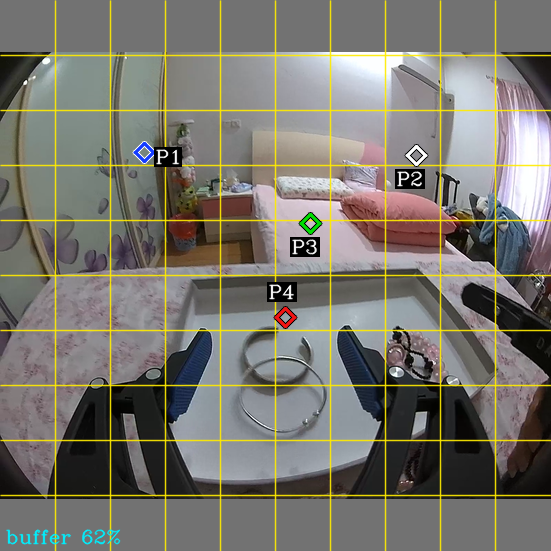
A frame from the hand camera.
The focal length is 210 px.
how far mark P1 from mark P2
299.8 cm.
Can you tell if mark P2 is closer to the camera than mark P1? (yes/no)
No.
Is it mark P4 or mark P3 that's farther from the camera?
Mark P3.
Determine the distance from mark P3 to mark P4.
111.1 cm.
